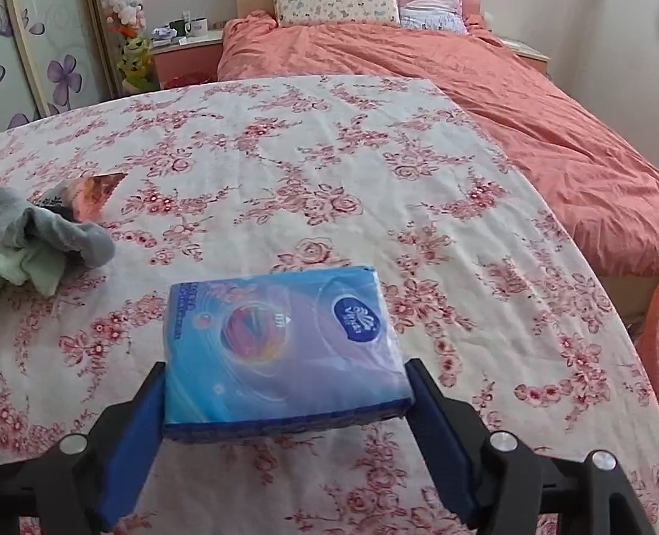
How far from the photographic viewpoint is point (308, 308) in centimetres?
11.8

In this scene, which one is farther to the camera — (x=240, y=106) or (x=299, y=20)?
(x=299, y=20)

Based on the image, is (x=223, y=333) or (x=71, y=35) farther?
(x=71, y=35)

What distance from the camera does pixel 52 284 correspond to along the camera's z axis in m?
0.15

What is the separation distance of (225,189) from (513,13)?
112.23 inches

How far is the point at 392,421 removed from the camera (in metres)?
0.13

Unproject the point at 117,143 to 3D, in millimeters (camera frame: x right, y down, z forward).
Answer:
(-178, -107, 273)

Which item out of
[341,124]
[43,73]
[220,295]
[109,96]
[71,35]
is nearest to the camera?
[220,295]

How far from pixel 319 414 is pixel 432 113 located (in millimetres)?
301

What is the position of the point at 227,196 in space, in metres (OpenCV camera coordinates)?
(-0.061, -0.043, 0.219)

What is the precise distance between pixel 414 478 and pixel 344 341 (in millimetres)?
58

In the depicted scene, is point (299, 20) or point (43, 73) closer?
point (43, 73)

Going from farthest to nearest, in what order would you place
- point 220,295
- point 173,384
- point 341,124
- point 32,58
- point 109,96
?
1. point 109,96
2. point 32,58
3. point 341,124
4. point 220,295
5. point 173,384

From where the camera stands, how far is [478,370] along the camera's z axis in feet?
0.48

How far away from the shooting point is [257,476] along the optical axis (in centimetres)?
11.4

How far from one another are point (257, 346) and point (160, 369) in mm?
30

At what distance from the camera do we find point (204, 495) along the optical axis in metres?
0.11

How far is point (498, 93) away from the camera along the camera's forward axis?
1142mm

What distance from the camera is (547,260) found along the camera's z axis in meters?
0.19

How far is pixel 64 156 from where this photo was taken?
265 millimetres

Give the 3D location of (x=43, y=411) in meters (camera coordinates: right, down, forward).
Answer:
(-0.119, 0.061, 0.118)

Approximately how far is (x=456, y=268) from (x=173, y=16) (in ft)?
7.83

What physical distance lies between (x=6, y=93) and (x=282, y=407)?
1727mm
